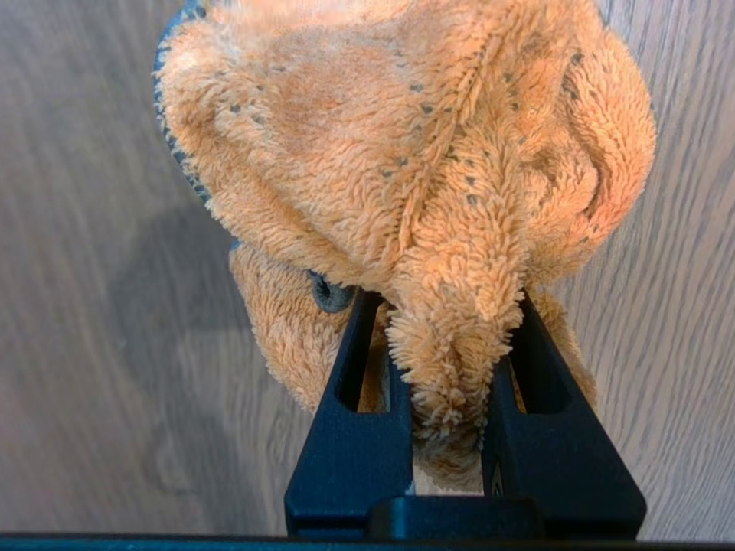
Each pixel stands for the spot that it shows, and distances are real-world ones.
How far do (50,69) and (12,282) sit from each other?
101 millimetres

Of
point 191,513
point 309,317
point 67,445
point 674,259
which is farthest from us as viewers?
point 191,513

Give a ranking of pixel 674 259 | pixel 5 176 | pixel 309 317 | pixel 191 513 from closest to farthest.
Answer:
pixel 309 317, pixel 5 176, pixel 674 259, pixel 191 513

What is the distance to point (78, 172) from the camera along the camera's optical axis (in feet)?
0.688

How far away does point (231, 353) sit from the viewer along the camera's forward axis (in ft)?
0.838

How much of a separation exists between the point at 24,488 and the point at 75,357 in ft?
0.361

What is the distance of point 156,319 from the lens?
24.5cm

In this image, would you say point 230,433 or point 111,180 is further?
point 230,433

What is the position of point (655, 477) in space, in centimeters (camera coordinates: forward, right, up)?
(31.8, 19.5, -13.7)

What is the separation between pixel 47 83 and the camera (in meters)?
0.194

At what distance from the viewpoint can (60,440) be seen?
0.916ft

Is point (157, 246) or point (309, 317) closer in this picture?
point (309, 317)

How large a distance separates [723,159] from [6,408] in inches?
15.16

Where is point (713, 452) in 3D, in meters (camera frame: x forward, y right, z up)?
(0.309, 0.230, -0.119)

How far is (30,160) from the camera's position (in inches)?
8.14

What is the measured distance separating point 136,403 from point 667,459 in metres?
0.331

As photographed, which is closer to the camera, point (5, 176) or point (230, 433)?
point (5, 176)

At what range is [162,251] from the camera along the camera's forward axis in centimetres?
22.8

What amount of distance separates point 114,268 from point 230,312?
2.18 inches

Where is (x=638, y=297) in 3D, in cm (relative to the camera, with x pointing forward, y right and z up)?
(25.2, 14.4, -1.2)

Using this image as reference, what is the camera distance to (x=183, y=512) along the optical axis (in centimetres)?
31.2

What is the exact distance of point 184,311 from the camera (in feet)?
0.796

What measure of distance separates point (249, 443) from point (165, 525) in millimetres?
93
